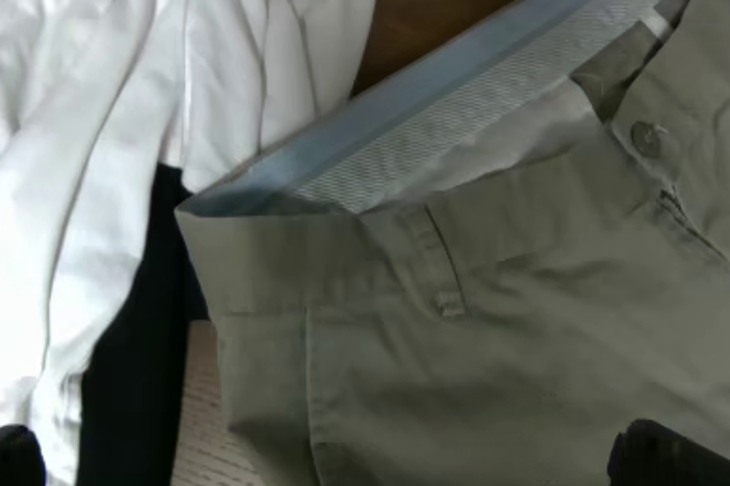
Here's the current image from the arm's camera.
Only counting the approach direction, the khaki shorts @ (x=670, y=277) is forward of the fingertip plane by 16.4 cm.
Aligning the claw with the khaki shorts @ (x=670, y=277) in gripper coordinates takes 15.1 cm to the right and 6.1 cm down.
